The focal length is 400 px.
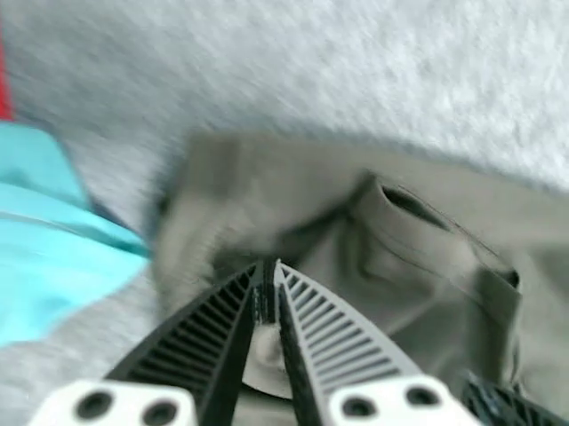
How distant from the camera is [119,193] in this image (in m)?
0.167

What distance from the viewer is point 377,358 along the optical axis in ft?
0.275

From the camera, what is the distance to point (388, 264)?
0.154m

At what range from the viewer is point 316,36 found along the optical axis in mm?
164

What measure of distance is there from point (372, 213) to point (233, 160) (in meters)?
0.058

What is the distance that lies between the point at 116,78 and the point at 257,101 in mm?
56

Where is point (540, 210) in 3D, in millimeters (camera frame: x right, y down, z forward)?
(107, 0, 165)

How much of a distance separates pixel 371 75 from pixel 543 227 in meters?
0.093

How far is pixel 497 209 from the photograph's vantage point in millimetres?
162

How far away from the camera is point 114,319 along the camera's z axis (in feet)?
0.567

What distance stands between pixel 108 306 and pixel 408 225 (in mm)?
128

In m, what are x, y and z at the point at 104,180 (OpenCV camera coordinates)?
(-0.071, -0.012, 0.166)

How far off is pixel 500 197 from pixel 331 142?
0.071 metres

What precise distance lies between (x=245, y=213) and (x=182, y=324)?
0.068 m

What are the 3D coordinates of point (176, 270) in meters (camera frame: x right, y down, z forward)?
(-0.039, 0.023, 0.154)

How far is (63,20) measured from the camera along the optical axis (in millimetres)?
157

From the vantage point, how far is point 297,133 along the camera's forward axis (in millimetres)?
170

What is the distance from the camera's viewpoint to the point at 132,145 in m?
0.165
